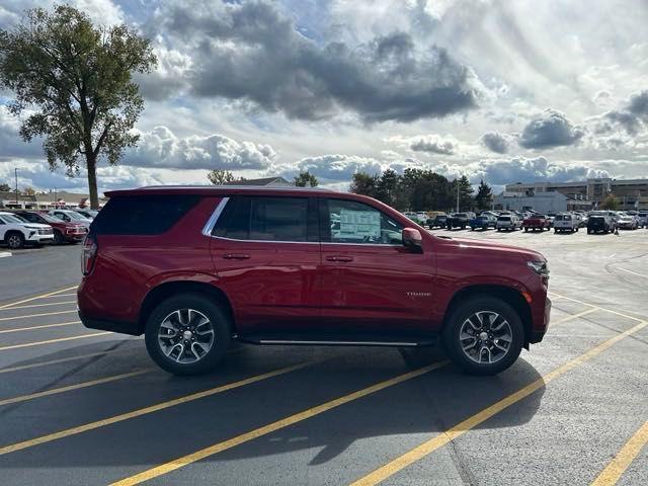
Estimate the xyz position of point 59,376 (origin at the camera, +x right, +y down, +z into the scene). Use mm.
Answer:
(-2783, 1399, 5246)

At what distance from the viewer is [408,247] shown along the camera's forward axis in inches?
202

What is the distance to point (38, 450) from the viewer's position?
3619 millimetres

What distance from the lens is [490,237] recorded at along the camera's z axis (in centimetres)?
3303

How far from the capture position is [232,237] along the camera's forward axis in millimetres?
5203

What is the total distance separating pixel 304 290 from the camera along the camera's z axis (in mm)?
5098

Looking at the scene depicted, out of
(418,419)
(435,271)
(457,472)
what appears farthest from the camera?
(435,271)

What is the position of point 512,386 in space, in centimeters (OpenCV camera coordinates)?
(189, 144, 500)

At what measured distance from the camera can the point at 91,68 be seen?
107 feet

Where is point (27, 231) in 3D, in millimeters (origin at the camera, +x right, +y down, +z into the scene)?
(-13138, -517, 22141)

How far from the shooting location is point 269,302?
16.8ft

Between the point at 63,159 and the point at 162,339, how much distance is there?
111ft

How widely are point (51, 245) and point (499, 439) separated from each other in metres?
26.0

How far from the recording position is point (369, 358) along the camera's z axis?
234 inches

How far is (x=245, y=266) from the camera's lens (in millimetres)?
5109

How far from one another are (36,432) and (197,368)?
1.60 meters

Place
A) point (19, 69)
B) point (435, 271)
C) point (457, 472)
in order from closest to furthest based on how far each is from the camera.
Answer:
point (457, 472) < point (435, 271) < point (19, 69)

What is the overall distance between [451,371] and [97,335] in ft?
15.7

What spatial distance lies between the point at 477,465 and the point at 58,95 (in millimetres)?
36069

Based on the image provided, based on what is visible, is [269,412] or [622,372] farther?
[622,372]

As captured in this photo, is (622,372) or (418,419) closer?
(418,419)

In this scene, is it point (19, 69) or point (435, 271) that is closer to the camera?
point (435, 271)

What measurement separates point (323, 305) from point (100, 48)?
3404 cm
